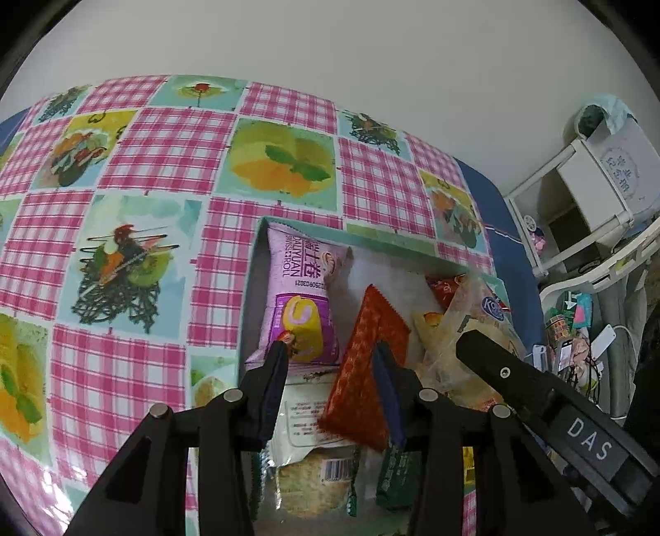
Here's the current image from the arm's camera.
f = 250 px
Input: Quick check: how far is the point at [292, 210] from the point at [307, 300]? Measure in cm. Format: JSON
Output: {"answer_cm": 10.2}
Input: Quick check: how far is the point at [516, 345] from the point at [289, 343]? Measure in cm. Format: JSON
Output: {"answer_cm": 13.7}
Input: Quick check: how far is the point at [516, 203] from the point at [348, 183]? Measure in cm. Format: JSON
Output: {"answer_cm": 56.8}
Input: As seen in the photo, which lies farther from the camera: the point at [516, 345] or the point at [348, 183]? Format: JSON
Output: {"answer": "point at [348, 183]"}
